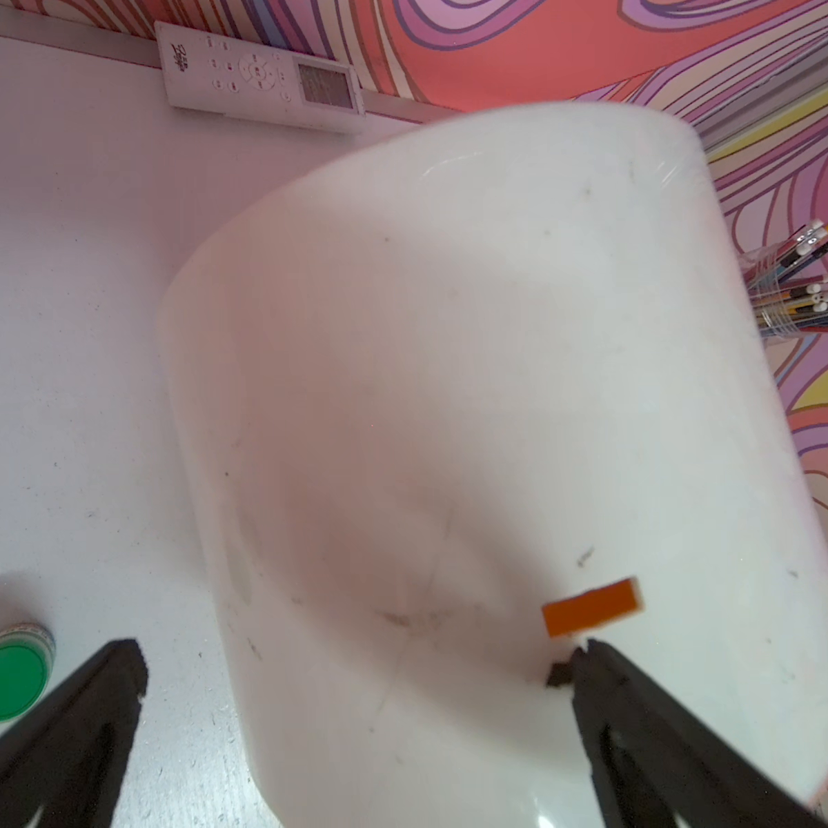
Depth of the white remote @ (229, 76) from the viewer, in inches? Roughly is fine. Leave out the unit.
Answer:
13
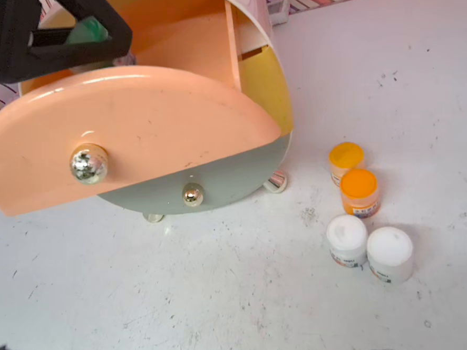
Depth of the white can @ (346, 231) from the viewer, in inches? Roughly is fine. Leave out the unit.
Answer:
12
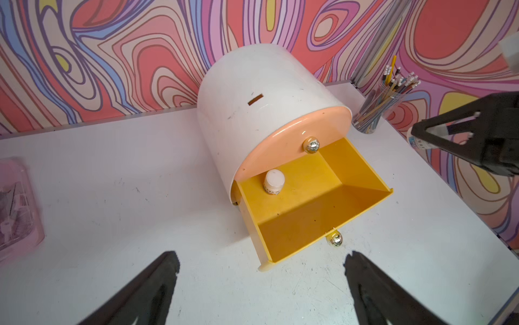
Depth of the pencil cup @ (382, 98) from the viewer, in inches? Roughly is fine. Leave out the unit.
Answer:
20
